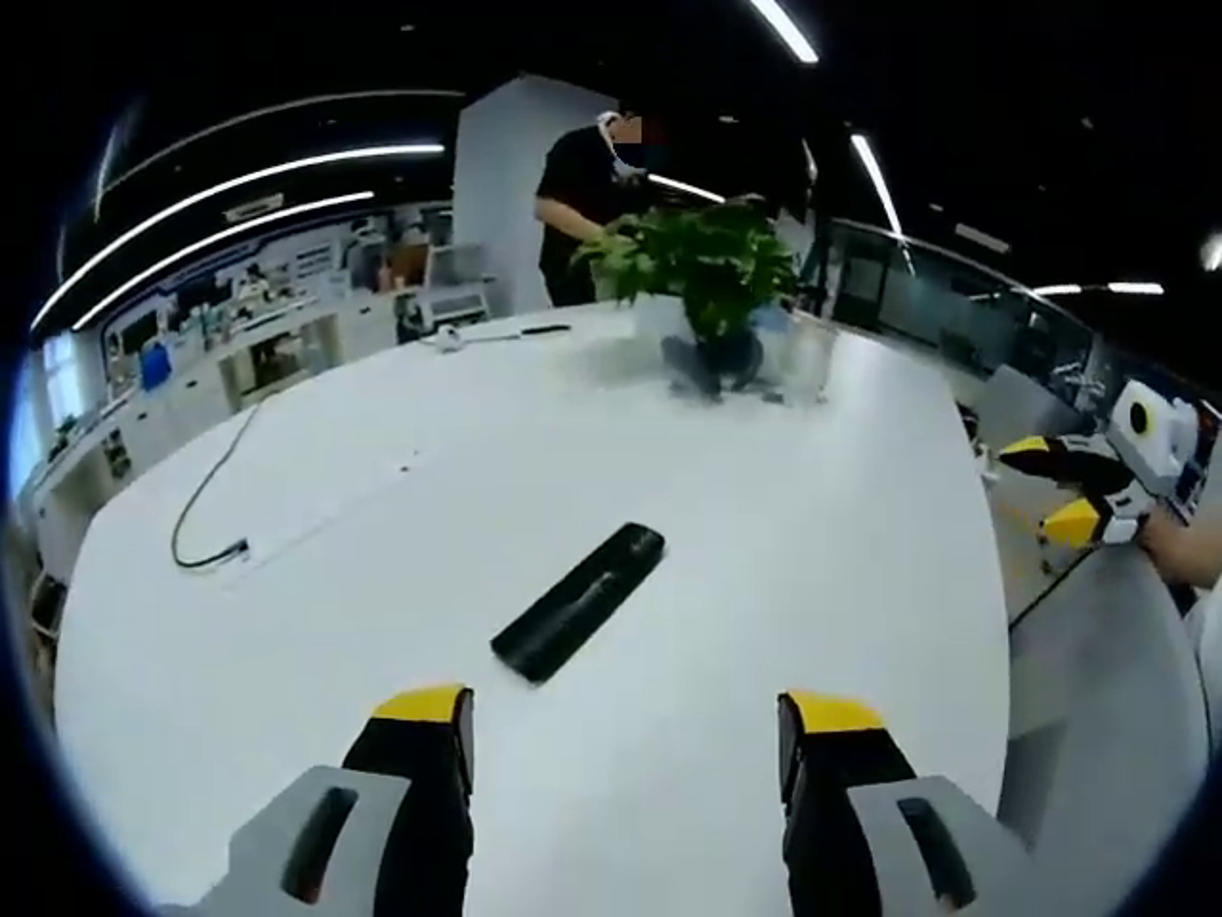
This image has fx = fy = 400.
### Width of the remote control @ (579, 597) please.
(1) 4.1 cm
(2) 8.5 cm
(1)

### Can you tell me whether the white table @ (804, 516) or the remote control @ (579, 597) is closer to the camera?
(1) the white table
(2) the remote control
(2)

